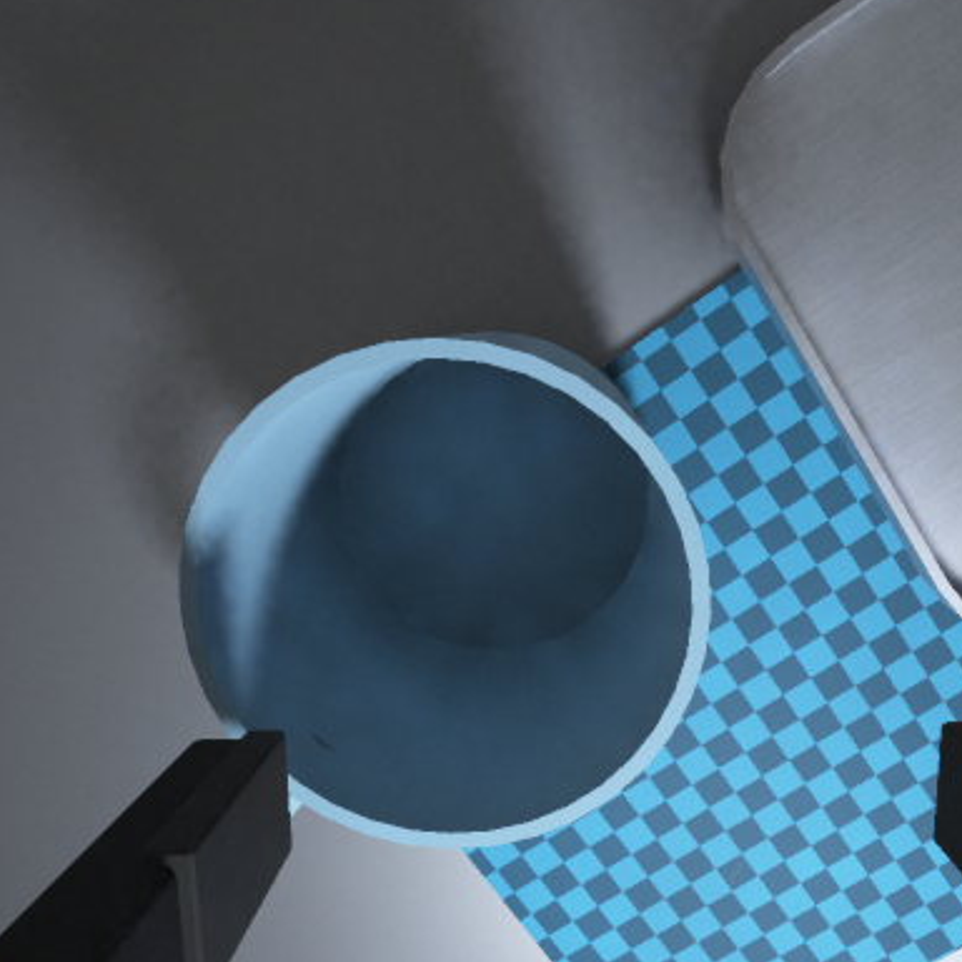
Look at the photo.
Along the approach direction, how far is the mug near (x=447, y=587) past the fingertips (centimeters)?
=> 11 centimetres
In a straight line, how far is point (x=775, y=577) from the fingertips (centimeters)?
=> 12 centimetres
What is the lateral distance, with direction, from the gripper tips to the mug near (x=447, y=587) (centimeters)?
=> 4 centimetres left
